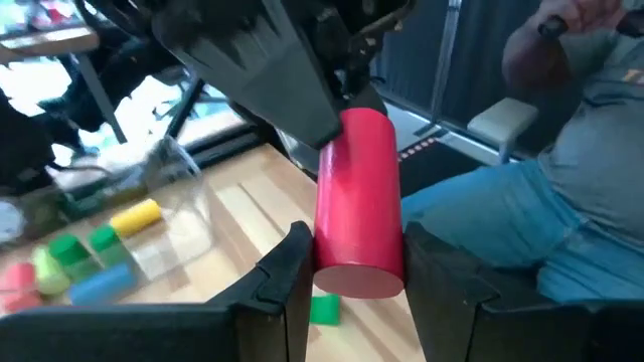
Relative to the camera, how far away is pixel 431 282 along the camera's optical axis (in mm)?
79

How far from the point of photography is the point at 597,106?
1.904 ft

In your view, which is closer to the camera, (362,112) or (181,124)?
(362,112)

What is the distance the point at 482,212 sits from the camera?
712mm

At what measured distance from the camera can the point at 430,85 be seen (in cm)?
208.9

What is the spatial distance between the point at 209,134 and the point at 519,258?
67.6 cm

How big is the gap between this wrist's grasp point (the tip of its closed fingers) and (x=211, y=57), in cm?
8.6

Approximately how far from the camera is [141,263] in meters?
0.424

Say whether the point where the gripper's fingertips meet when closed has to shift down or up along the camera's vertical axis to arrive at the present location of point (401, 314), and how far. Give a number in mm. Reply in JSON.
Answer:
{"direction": "down", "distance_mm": 123}

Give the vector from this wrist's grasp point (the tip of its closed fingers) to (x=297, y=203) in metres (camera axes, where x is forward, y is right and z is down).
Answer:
(0.387, -0.052, 0.010)

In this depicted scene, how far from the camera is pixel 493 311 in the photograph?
0.183ft

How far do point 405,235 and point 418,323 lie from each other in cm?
2.4

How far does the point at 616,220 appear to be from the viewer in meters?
0.555

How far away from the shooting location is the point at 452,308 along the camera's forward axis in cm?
6.9

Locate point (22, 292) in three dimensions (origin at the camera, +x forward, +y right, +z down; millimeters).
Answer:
(363, -340, 122)

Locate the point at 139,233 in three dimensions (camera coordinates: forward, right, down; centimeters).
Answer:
(46.5, -26.7, 7.1)

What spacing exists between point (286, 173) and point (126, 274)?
272 millimetres

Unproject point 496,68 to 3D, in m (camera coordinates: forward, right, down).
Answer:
(1.696, 0.900, -0.605)

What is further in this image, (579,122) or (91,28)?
(91,28)

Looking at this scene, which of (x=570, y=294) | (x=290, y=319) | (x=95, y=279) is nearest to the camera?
(x=290, y=319)

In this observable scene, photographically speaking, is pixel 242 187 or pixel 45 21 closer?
pixel 242 187

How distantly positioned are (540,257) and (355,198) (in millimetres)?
706

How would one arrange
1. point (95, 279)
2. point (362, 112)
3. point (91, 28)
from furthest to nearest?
point (91, 28) → point (95, 279) → point (362, 112)

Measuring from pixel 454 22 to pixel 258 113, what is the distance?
1989 mm

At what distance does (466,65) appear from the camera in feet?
5.991

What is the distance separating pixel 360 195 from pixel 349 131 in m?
0.026

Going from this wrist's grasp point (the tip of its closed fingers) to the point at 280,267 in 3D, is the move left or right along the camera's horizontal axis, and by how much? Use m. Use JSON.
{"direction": "left", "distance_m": 0.020}
